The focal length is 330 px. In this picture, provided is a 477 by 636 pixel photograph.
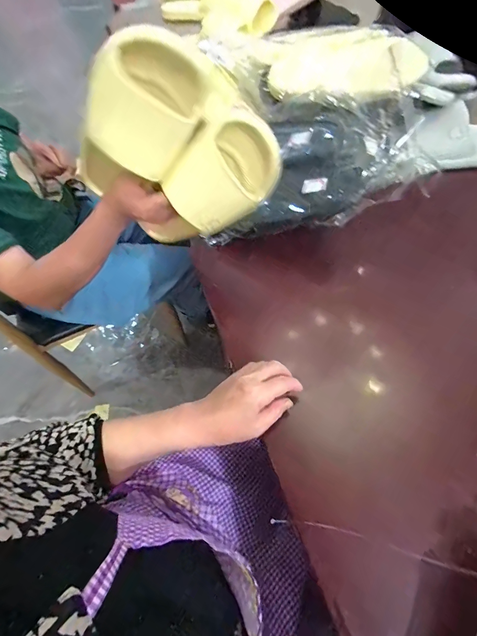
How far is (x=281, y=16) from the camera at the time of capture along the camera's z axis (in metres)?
0.84

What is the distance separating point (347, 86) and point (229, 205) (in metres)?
0.32

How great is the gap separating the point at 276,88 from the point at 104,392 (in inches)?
45.57

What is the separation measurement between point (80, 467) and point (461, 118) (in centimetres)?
80.7

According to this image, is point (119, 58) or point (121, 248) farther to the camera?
point (121, 248)

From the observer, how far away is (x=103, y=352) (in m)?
1.31

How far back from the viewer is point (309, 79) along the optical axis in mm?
549

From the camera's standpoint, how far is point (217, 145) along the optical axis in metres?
0.36

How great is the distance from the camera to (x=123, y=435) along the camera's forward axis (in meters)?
0.36

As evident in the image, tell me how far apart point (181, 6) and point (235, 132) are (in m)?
0.94

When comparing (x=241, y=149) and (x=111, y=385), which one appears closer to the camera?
(x=241, y=149)

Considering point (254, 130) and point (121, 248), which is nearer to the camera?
point (254, 130)

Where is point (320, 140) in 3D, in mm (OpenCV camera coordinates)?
(128, -278, 521)

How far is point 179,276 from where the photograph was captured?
92.1 centimetres

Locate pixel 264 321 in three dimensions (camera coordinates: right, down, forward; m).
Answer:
(0.066, 0.010, 0.834)

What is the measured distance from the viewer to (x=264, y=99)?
63.2 centimetres

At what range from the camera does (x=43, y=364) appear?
4.361 feet

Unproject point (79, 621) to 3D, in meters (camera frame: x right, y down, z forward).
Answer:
(-0.073, 0.140, 0.153)

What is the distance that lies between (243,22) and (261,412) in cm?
92.3

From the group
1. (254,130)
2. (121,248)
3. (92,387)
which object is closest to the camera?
(254,130)

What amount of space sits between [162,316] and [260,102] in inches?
35.60

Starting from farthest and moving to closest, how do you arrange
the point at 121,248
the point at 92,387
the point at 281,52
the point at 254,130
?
the point at 92,387 > the point at 121,248 > the point at 281,52 > the point at 254,130

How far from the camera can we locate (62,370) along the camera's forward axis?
51.15 inches
